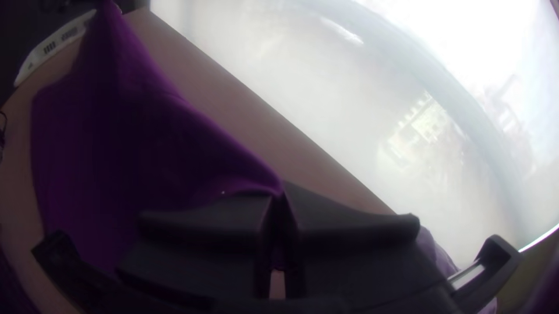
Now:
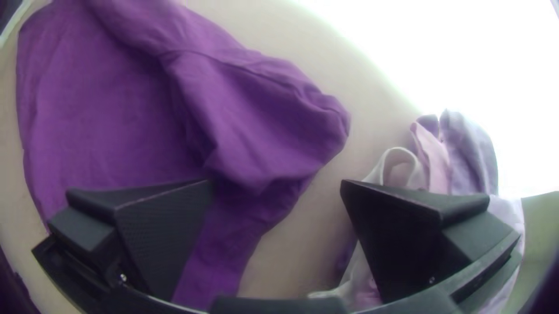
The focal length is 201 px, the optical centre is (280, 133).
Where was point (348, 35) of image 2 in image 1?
[331, 156]
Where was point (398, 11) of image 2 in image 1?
[379, 124]
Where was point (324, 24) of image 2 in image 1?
[311, 149]
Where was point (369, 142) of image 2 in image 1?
hidden
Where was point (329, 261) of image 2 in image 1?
out of view
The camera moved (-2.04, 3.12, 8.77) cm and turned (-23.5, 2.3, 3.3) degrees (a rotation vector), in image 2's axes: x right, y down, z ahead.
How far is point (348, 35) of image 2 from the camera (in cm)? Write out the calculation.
Same point in image 1: (331, 156)
Lens distortion: too large to triangulate
Depth ≈ 23.5 cm
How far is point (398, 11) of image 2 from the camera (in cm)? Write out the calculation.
Same point in image 1: (379, 124)
Lens distortion: too large to triangulate
Depth ≈ 24.9 cm
